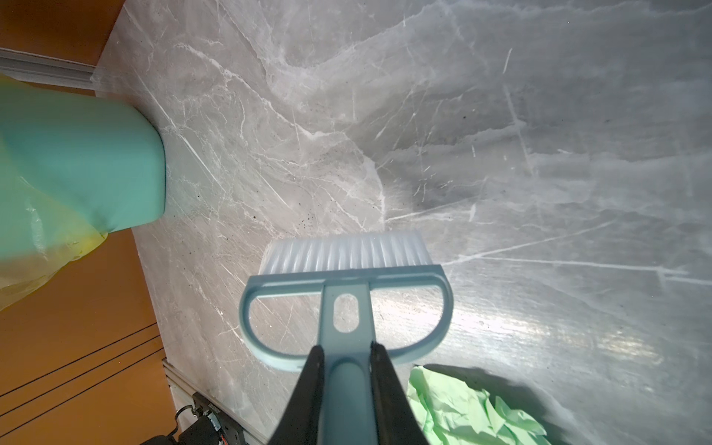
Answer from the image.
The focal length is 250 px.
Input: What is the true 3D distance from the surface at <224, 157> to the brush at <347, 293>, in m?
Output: 0.291 m
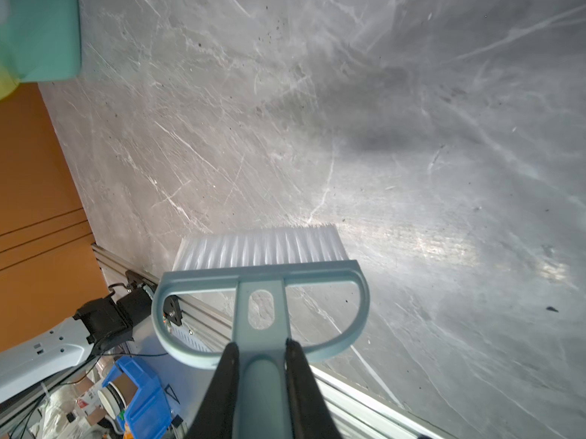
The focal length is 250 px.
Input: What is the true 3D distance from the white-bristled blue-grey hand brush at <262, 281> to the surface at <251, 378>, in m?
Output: 0.043 m
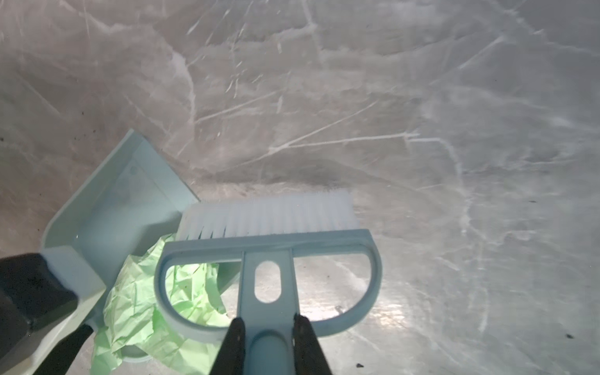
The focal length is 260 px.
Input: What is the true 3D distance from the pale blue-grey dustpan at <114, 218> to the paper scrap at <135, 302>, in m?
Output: 0.075 m
